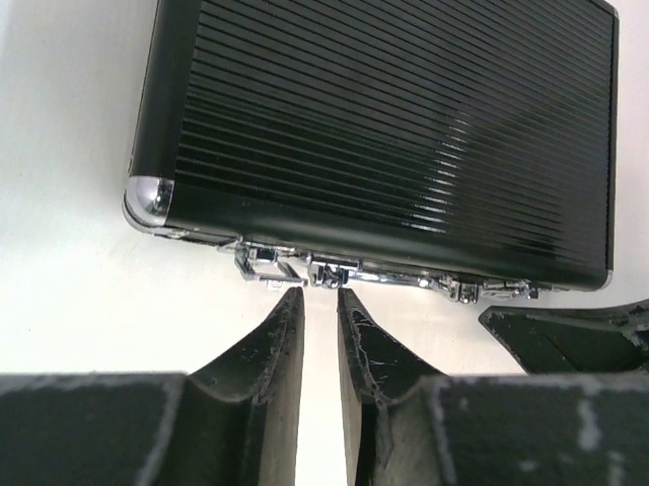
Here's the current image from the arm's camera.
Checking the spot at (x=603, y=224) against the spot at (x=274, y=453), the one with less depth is the spot at (x=274, y=453).
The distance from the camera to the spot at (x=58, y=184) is 0.201 m.
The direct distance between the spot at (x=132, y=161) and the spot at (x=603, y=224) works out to 0.286 m.
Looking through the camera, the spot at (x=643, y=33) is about 0.442 m away.
